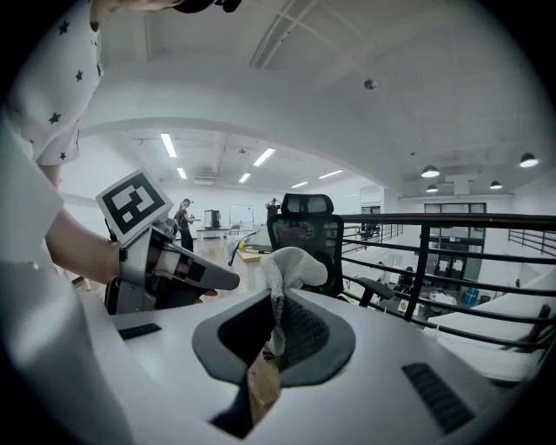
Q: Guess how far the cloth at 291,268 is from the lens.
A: 0.12 m
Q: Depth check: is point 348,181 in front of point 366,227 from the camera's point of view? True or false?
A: False
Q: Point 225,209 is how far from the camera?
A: 4.89 m
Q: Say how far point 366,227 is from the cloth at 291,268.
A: 4.22 m
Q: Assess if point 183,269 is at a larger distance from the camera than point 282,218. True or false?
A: False
